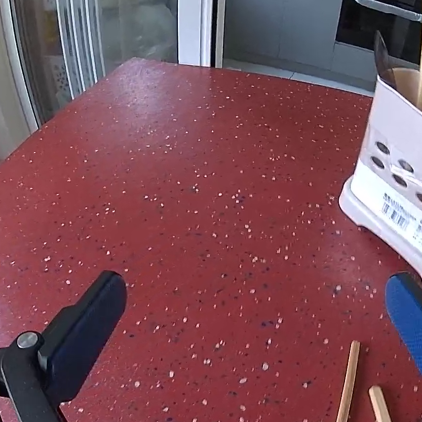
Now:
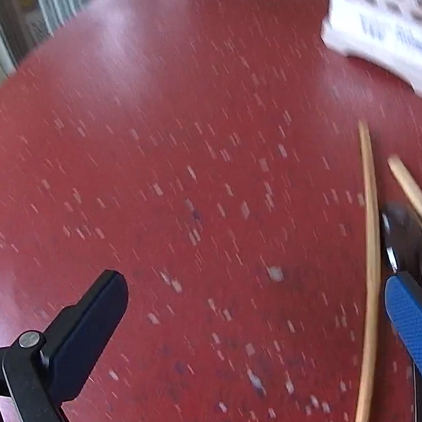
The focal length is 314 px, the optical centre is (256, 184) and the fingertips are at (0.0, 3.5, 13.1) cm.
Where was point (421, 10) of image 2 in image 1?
out of view
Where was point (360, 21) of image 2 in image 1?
[383, 201]
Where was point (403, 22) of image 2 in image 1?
out of view
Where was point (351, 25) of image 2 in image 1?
[372, 201]
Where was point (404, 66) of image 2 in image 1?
[418, 257]
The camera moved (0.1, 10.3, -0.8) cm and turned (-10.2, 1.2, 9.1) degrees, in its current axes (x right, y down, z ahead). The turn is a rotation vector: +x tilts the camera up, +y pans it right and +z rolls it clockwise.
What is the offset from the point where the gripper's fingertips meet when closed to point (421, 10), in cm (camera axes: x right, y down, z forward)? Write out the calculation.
Match in image 1: out of view, so can't triangulate
Depth ≈ 19.8 cm
Right of the camera ≈ 13.2 cm
Down from the camera ≈ -13.9 cm
Offset = (right, down, depth) − fingertips = (13.2, -13.9, 19.8) − (0.0, 3.5, 13.1) = (13.2, -17.4, 6.7) cm
Between the fingers? no
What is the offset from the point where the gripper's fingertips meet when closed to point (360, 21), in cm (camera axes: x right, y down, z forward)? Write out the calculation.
Match in image 1: (383, 201)
Lens distortion: too large to triangulate
Depth ≈ 25.2 cm
Right of the camera ≈ 9.6 cm
Down from the camera ≈ -15.2 cm
Offset = (right, down, depth) − fingertips = (9.6, -15.2, 25.2) − (0.0, 3.5, 13.1) = (9.6, -18.7, 12.1) cm
Between the fingers? no
